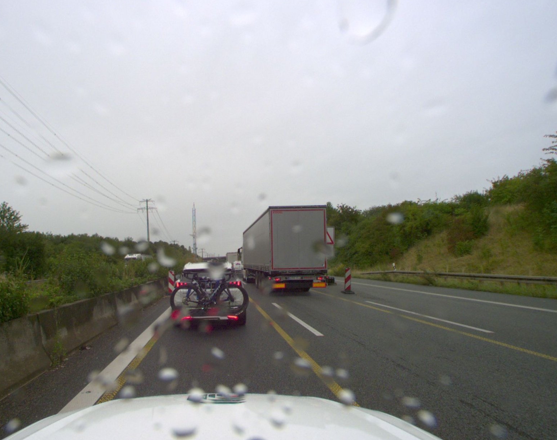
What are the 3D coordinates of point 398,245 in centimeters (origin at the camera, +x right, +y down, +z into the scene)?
(1152, 282, 3839)

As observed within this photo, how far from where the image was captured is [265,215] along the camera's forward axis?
15.7m

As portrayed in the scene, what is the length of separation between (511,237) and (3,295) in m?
30.1

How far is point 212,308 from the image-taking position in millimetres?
7236

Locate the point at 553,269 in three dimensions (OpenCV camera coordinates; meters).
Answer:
(13.51, 2.66, 20.68)

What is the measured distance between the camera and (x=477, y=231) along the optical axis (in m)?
30.8

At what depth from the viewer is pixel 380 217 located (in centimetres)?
4435

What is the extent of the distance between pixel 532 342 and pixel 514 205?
3000 cm

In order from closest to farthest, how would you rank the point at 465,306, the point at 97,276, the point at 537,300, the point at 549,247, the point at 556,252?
1. the point at 97,276
2. the point at 465,306
3. the point at 537,300
4. the point at 556,252
5. the point at 549,247

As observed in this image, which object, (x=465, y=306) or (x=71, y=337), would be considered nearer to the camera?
(x=71, y=337)

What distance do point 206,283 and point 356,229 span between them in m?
42.9

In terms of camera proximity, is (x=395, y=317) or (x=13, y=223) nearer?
(x=395, y=317)

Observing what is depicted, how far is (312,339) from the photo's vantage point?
6.82 m

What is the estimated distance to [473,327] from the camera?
335 inches

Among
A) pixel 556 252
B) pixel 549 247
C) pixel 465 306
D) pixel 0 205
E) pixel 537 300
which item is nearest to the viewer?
pixel 465 306

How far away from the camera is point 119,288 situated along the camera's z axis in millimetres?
9057

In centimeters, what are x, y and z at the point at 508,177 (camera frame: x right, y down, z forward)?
(2107, -364, 3900)

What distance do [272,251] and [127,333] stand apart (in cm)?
867

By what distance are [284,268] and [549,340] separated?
932 centimetres

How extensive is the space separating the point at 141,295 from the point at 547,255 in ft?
72.1

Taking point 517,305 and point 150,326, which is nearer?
point 150,326

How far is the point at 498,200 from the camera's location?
36.8 meters

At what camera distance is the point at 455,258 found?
28.5 m
